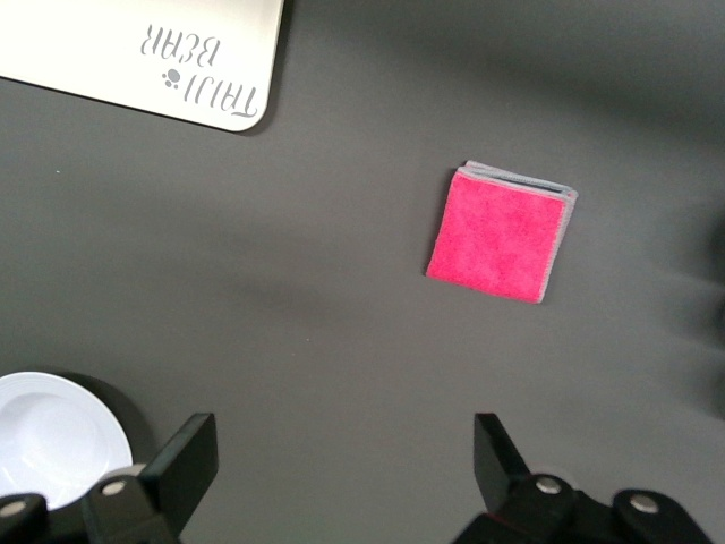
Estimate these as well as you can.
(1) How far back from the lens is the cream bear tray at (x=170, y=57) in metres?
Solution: Approx. 0.447 m.
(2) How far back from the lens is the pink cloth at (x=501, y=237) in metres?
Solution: Approx. 0.439 m.
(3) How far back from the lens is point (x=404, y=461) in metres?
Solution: Approx. 0.525 m.
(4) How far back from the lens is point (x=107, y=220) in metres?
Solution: Approx. 0.497 m.
